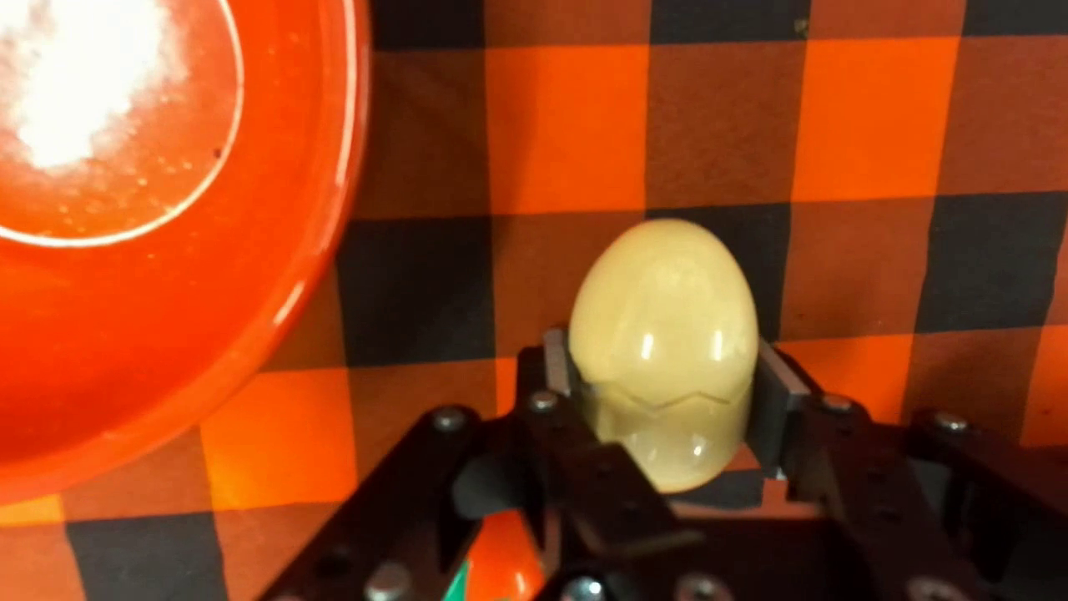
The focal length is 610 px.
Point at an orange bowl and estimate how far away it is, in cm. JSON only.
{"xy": [183, 103], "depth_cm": 14.6}
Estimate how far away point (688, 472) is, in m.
0.149
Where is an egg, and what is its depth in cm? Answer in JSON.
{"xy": [662, 330], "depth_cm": 14.3}
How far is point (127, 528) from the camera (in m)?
0.175
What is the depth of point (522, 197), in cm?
15.9
